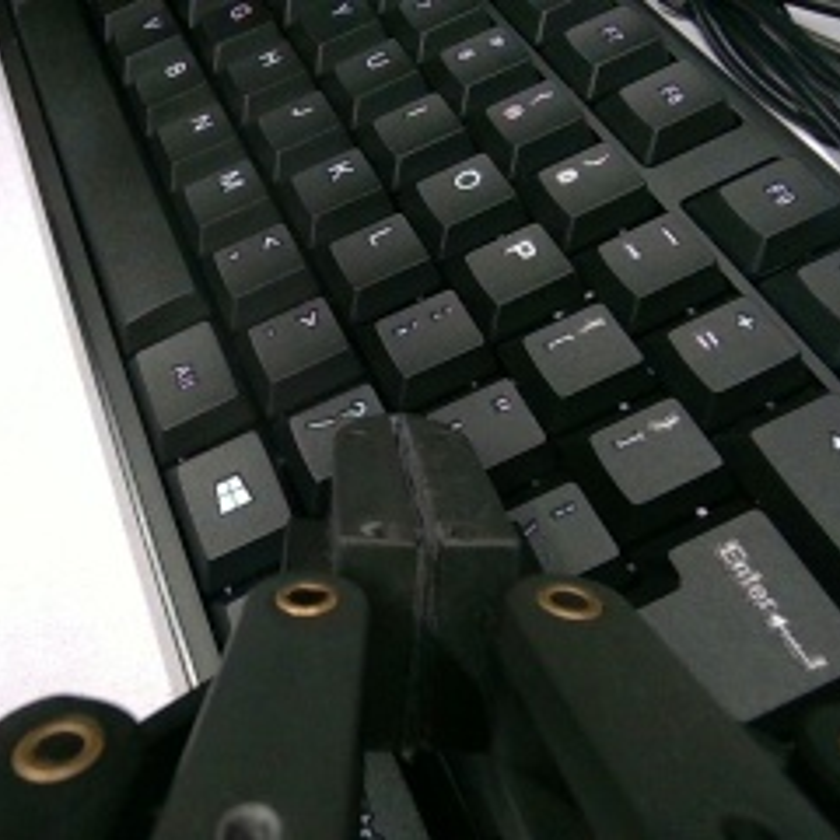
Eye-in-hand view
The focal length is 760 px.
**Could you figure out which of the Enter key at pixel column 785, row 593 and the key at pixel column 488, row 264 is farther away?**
The key, by depth.

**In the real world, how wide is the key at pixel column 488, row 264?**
Maybe 1.7 cm.

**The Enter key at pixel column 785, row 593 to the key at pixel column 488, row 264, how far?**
About 6.5 cm, straight-line.

